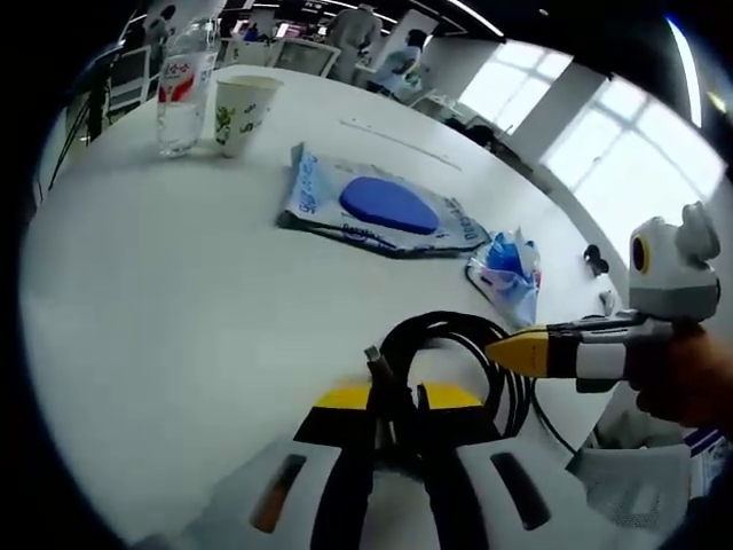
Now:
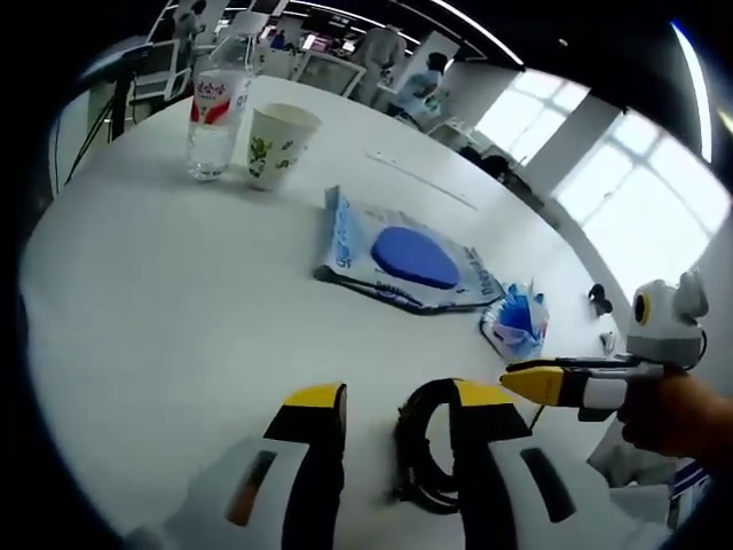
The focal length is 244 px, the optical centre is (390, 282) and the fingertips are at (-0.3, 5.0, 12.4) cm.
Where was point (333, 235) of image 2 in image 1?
[295, 184]
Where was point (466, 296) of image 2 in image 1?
[447, 240]
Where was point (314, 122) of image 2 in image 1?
[276, 84]
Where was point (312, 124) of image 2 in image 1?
[273, 86]
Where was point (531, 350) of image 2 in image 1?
[525, 294]
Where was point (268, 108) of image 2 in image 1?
[232, 79]
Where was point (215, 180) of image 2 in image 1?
[186, 155]
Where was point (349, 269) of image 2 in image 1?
[314, 215]
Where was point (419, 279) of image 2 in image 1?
[393, 223]
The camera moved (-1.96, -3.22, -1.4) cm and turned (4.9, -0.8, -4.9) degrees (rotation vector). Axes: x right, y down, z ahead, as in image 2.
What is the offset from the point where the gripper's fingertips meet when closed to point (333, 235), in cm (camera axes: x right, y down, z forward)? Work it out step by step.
Match in image 1: (295, 184)
Lens distortion: too large to triangulate
Depth by eye ≈ 20.8 cm
Right of the camera ≈ -5.0 cm
Down from the camera ≈ -4.2 cm
Offset = (right, down, depth) - fingertips = (-5.0, -4.2, 20.8) - (-0.3, 5.0, 12.4) = (-4.7, -9.2, 8.4) cm
Between the fingers? no
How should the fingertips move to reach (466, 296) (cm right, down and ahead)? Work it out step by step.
Match in image 1: (447, 240)
Lens distortion: small
Without the rotation = (447, 240) rotated by (-4.9, 0.8, 4.9) degrees = (452, 266)
Shift in y = 266 - 296 = -30 px
Pixels from centre = 266 - 282 = -16 px
Depth = (focal length · move down - pixels from centre · move ahead) / shift = (244 · (-3.22) - (-16) · (-1.4)) / (-30) = (-785.68 - 22.4) / (-30) = -808.08 / (-30) = 26.9 cm
Right of the camera ≈ 8.8 cm
Down from the camera ≈ 1.5 cm
Offset = (right, down, depth) - fingertips = (8.8, 1.5, 26.9) - (-0.3, 5.0, 12.4) = (9.1, -3.5, 14.5) cm
Between the fingers? no
